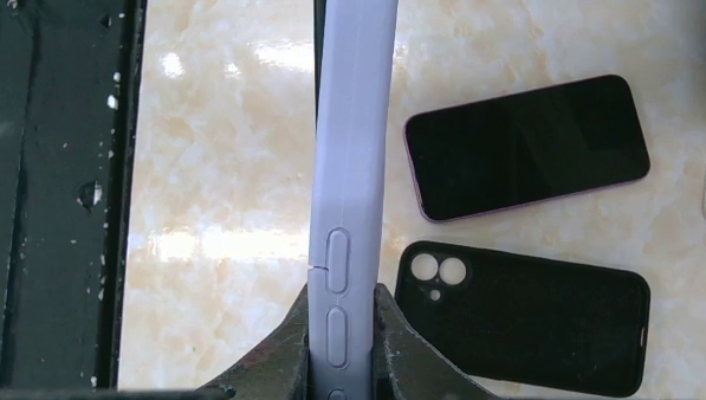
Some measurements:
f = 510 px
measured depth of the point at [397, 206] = 12.9 inches
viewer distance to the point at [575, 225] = 12.5 inches
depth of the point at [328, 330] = 3.6 inches
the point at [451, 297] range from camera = 12.3 inches
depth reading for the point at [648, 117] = 12.8 inches
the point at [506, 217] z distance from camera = 12.7 inches
